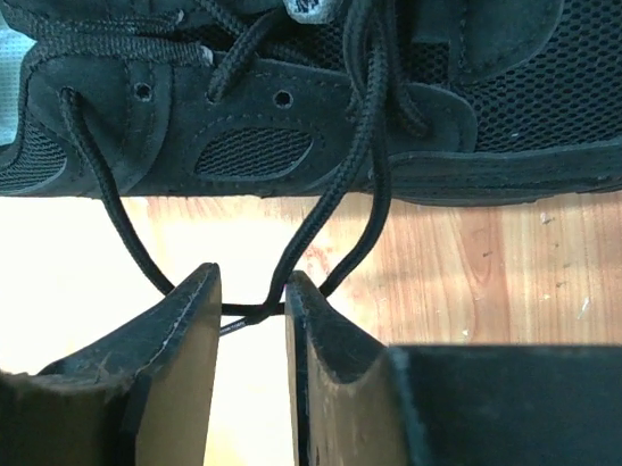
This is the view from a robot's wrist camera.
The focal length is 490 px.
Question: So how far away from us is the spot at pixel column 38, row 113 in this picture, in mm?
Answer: 103

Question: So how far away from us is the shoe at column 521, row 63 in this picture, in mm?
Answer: 104

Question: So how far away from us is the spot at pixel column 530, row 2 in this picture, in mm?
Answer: 102

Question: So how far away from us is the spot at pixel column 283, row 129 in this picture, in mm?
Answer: 112

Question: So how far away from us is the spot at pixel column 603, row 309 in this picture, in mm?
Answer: 173

